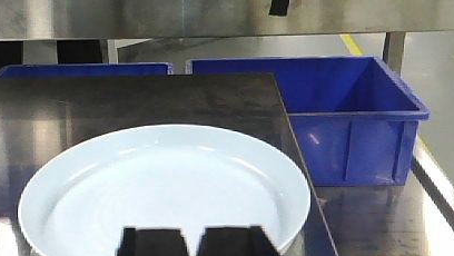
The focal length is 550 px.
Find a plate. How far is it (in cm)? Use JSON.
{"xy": [191, 178], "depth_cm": 40.4}
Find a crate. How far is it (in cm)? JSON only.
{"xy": [362, 141], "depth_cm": 102.3}
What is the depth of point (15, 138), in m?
0.488
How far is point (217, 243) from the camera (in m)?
0.109
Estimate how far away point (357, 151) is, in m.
1.032
